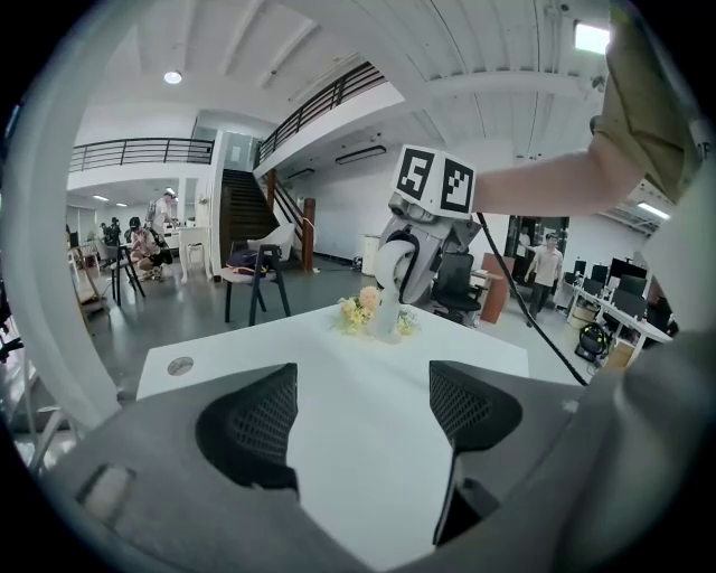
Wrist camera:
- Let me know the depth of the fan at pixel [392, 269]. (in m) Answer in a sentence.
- Measured from the camera, the fan at pixel [392, 269] is 0.219 meters away.
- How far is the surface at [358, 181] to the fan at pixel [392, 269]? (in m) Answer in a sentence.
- The 3D distance between the surface at [358, 181] and the fan at pixel [392, 269] comes to 3.956 meters.
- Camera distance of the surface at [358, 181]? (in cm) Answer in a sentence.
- From the lens, the surface at [358, 181] is about 348.7 centimeters away.
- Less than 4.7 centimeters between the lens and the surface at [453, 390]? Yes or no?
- no
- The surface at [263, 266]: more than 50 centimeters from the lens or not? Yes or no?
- yes
